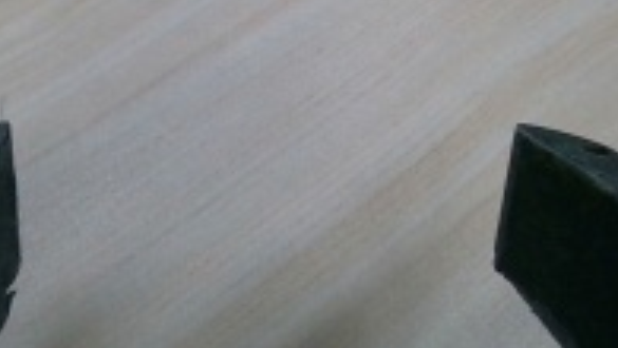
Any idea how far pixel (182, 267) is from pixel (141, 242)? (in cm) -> 0.9 cm
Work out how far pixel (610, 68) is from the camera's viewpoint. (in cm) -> 17.1 cm, roughly.
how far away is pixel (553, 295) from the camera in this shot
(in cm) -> Maybe 9.1 cm.
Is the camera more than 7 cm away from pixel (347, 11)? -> yep
